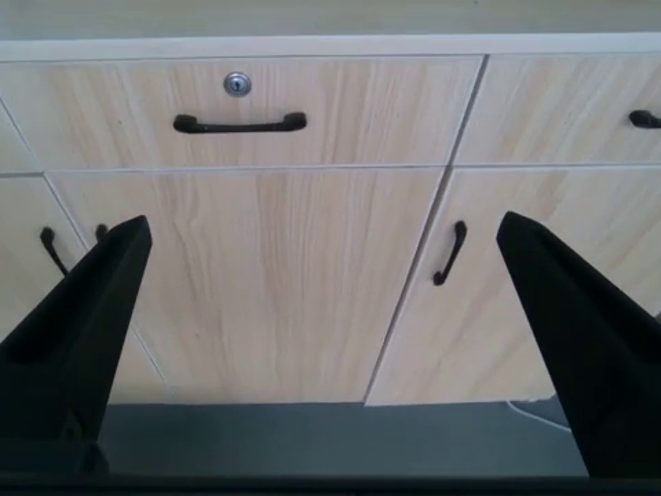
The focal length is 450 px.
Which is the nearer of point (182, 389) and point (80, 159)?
point (80, 159)

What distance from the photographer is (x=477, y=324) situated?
843 mm

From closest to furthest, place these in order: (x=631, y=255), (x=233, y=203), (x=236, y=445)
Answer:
1. (x=233, y=203)
2. (x=631, y=255)
3. (x=236, y=445)

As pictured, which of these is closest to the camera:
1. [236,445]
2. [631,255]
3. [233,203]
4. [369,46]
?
[369,46]

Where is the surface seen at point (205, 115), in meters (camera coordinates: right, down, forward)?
(-0.117, -0.124, 0.413)

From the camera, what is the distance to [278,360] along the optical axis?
0.924 m

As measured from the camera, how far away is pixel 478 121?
0.460m

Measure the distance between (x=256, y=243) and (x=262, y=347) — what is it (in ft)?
1.174

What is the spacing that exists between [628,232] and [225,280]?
0.569m

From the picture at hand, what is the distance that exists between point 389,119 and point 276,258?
268 mm

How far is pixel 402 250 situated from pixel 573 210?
21.9 centimetres

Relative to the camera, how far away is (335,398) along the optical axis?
3.643ft

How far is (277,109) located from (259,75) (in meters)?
0.039

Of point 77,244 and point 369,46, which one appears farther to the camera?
point 77,244

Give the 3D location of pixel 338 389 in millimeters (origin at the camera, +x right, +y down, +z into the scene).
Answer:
(15, 344, 1104)

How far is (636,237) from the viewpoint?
665 mm

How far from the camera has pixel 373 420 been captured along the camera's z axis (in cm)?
110.1

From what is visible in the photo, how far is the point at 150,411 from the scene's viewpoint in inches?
42.89

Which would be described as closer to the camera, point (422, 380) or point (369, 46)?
point (369, 46)

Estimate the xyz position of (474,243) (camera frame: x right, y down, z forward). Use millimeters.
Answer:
(195, -6, 640)

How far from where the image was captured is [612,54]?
41.3 cm

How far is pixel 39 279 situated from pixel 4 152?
0.269 metres

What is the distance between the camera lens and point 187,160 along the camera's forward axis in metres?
0.457
